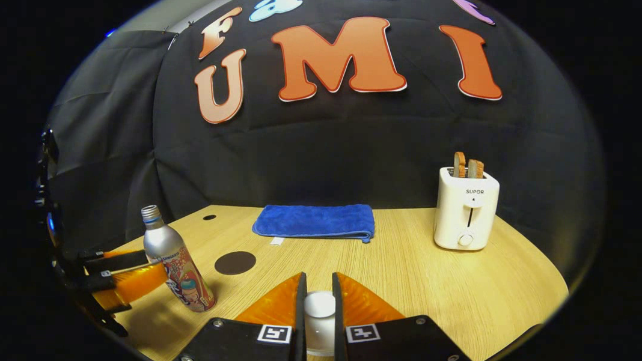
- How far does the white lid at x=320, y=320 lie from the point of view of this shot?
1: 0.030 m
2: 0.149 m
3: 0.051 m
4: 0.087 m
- 4
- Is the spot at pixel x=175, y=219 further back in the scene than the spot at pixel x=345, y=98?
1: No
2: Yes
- 2
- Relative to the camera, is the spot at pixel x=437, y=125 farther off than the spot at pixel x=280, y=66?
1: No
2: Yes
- 1
